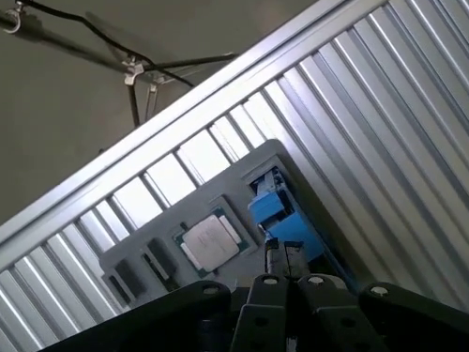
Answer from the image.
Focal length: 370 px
**Question:** Edge to edge, how wide is the square silver processor chip?
Options: 17.5 in | 8.3 in | 3.9 in | 1.9 in
**Answer:** 1.9 in

**Question:** Depth estimate for the square silver processor chip, please.
Options: 12.9 in | 22.9 in
**Answer:** 12.9 in

